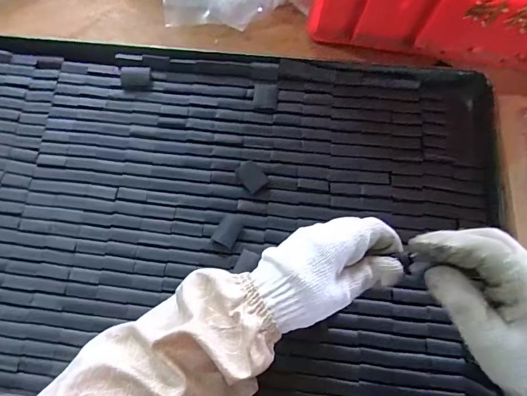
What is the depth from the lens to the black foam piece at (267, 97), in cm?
43.0
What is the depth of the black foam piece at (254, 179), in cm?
40.3
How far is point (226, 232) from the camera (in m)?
0.388
